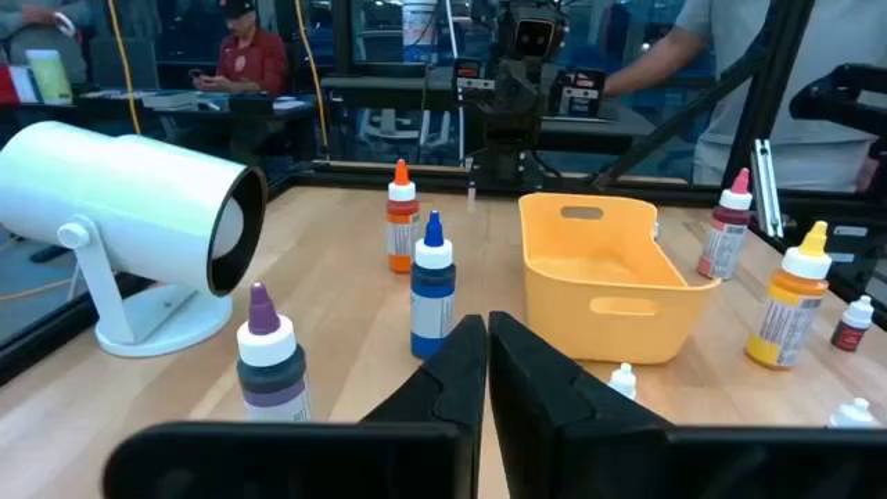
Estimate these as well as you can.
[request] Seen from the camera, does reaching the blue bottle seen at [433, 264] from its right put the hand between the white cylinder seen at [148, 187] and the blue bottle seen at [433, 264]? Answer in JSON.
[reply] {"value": "no"}
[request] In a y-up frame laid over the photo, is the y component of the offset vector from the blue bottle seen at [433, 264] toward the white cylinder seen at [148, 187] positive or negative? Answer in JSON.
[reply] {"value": "positive"}
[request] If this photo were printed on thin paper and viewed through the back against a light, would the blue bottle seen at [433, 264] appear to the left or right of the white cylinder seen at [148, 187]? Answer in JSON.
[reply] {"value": "left"}
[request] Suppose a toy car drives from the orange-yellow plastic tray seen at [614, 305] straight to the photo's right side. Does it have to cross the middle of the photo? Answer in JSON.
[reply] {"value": "no"}
